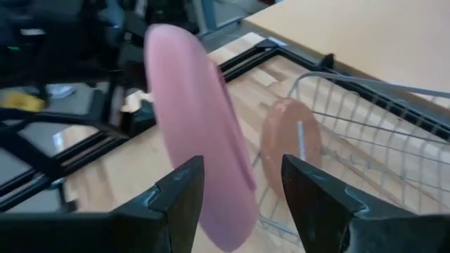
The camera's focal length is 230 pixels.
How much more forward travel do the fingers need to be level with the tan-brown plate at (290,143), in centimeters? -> The tan-brown plate at (290,143) is 24.7cm ahead.
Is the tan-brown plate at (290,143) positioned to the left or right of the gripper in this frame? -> From what I can see, right.
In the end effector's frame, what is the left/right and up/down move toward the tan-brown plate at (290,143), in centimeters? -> Go 9.8cm to the right and 10.5cm down.
